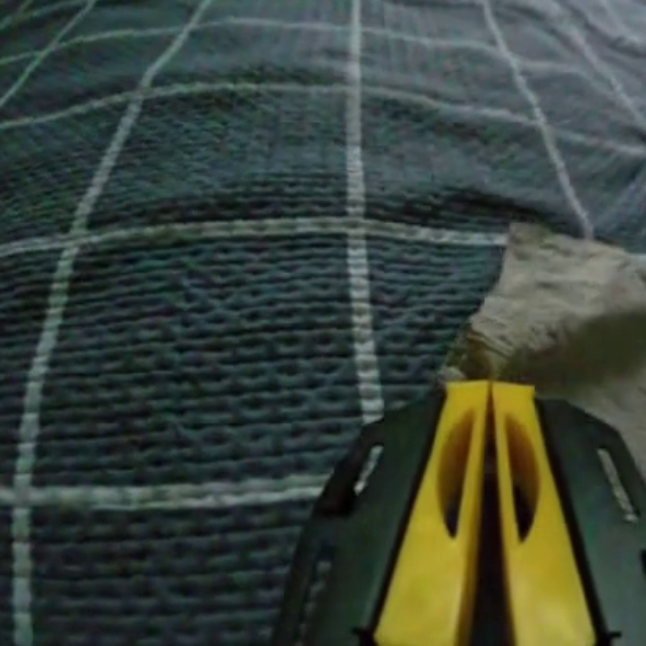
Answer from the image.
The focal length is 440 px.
Question: I'd like to know the distance between the spot at (333, 83) and the spot at (303, 141). Give it in inches. Digits only.
Answer: 4.1

Question: Which is farther from the spot the photo was taken from, the spot at (475, 138) or the spot at (362, 54)?
Answer: spot at (362, 54)

Question: Estimate depth: the spot at (607, 50). Give it in inches. Digits only.
Answer: 25.3

Question: What distance separates the spot at (303, 141) from the camera? Give it in inches. Digits only.
Answer: 14.6

Question: From this vantage point, how far off is the spot at (284, 30)? Give it in inches. Digits only.
Answer: 19.5

Question: distance from camera to the spot at (333, 83)? Give it in inches. Digits only.
Answer: 16.7

Question: Can you tell how far the spot at (187, 174) is from the camera? Give it in inches. Digits only.
Answer: 13.8

Question: Give the 3D distance separating the spot at (607, 50) and the spot at (362, 54). Give it in inches. Digits only.
Answer: 21.6

